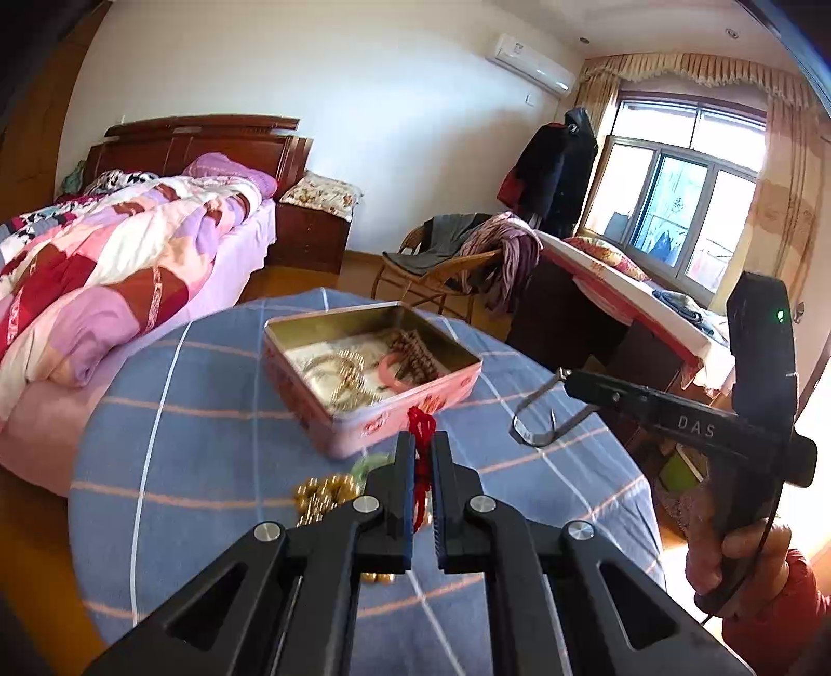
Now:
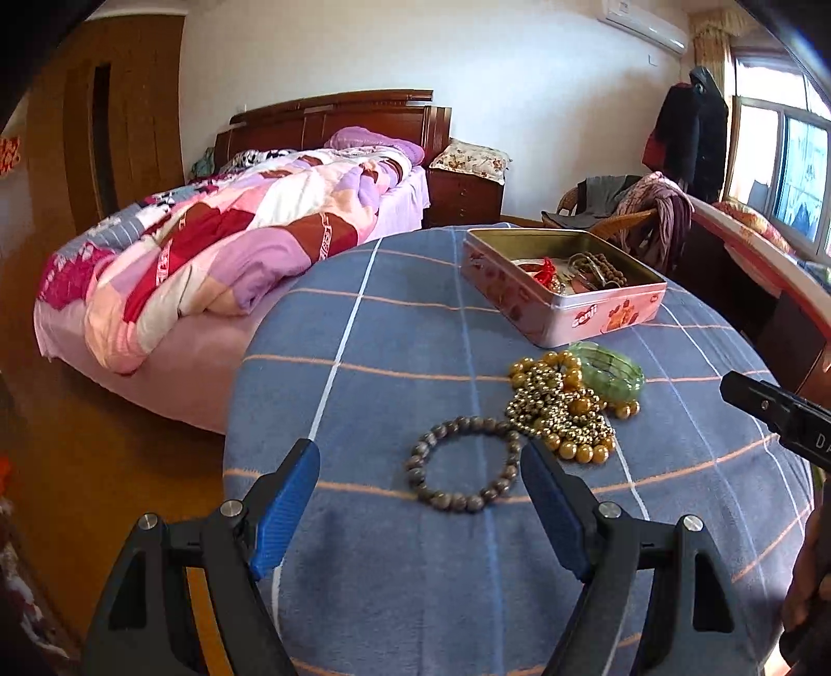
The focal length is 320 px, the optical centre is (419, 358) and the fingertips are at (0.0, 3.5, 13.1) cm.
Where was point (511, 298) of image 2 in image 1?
[300, 408]
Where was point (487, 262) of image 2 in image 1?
[278, 365]
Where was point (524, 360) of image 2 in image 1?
[309, 481]
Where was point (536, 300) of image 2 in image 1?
[318, 417]
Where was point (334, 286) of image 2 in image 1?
[139, 393]
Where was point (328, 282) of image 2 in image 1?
[135, 386]
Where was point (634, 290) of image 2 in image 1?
[436, 384]
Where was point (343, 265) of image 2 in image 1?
[150, 364]
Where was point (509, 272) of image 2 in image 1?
[296, 382]
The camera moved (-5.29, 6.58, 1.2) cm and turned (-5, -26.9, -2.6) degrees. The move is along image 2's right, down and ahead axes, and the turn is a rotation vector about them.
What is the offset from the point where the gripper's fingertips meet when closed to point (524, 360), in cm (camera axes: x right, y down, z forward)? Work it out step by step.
In image 1: (309, 481)
Lens distortion: too large to triangulate
Estimated depth ≈ 21.6 cm
Right of the camera ≈ 7.4 cm
Down from the camera ≈ 0.1 cm
Offset = (right, down, depth) - fingertips = (7.4, 0.1, 21.6) - (0.0, 3.5, 13.1) = (7.4, -3.4, 8.5) cm
Between the fingers? no
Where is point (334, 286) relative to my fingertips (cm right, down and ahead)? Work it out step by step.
In image 1: (139, 393)
Lens distortion: too large to triangulate
Estimated depth ≈ 27.9 cm
Right of the camera ≈ -7.7 cm
Down from the camera ≈ -6.6 cm
Offset = (right, down, depth) - fingertips = (-7.7, -6.6, 27.9) - (0.0, 3.5, 13.1) = (-7.7, -10.1, 14.8) cm
Between the fingers? no
